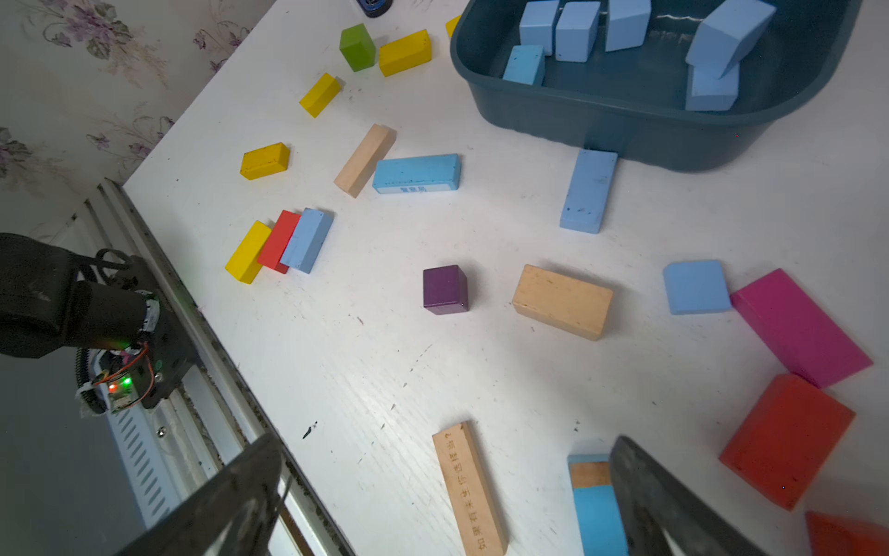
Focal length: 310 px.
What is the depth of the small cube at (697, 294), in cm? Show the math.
True size ≈ 3.3 cm
Endpoints: (695, 261), (699, 314)
Size in pixels = sqrt((699 - 695)^2 + (314 - 261)^2) = 53 px
Distance = focal length * true size / size in pixels = 310 * 3.3 / 53 = 19.3 cm
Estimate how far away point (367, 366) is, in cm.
27.1
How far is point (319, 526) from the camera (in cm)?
24.5
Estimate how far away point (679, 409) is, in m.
0.20
